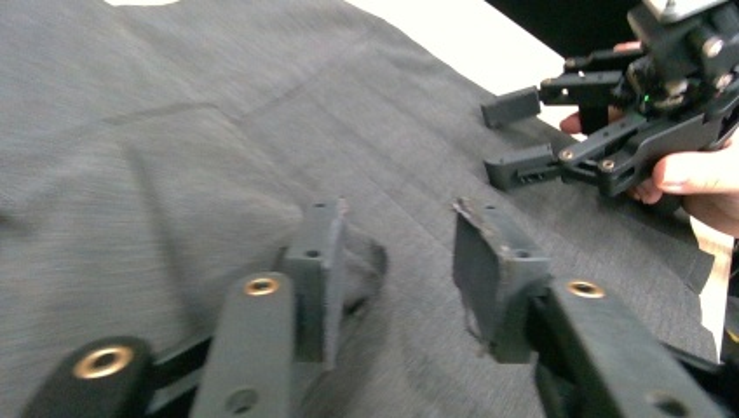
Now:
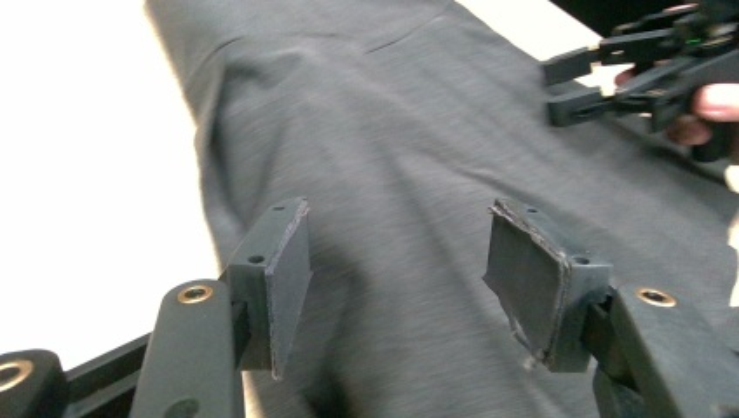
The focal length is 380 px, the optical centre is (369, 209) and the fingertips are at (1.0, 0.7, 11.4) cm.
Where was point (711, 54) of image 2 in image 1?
[665, 117]
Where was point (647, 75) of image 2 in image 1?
[598, 138]
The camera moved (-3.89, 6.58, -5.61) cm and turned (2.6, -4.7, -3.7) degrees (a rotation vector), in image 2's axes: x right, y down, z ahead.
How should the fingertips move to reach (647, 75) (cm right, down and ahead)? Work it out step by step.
In image 1: (598, 138)
Lens distortion: small
With the camera's turn undone = (598, 138) rotated by (-2.6, 4.7, 3.7) degrees = (645, 169)
Shift in y = 169 - 75 = 94 px
Pixels from centre = 169 - 209 = -40 px
Depth = (focal length * move down - pixels from centre * move ahead) / shift = (380 * 6.58 - (-40) * (-5.61)) / 94 = (2500.4 - 224.4) / 94 = 2276 / 94 = 24.2 cm
Right of the camera: about 17.9 cm
Down from the camera: about -8.7 cm
From the fingertips = (right, down, depth) - fingertips = (17.9, -8.7, 24.2) - (1.0, 0.7, 11.4) = (16.9, -9.4, 12.8) cm
Between the fingers? no
